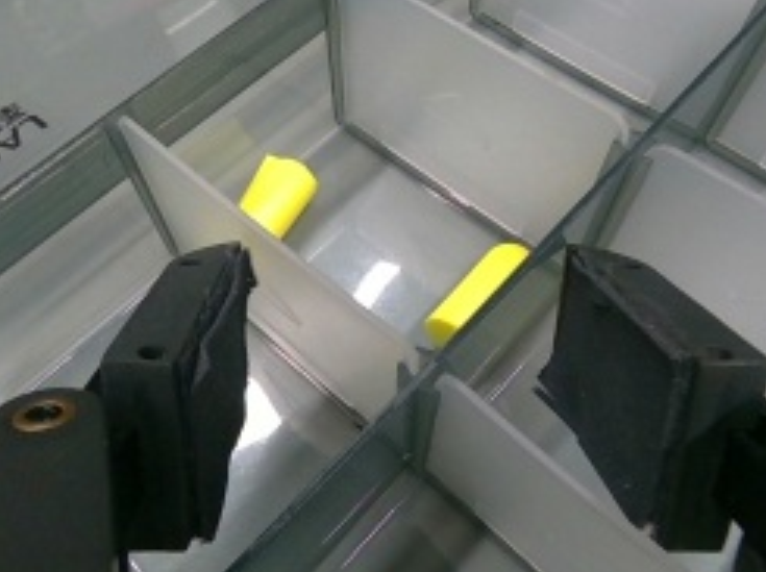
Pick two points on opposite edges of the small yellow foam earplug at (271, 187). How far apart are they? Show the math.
Real size ≈ 1.1 cm
Edges: (256, 175), (301, 209)
Size in the image = √((301 − 256)² + (209 − 175)²) = 56 px
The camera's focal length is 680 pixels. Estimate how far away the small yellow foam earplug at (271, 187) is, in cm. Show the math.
Distance from the camera = focal length × real size / size in the image = 680 × 1.1 / 56 = 13.4 cm
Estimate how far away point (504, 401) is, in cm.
12.3
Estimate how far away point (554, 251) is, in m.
0.096
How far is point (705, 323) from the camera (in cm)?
6.4
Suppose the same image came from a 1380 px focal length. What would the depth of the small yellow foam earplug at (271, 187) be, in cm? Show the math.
Distance from the camera = focal length × real size / size in the image = 1380 × 1.1 / 56 = 27.1 cm
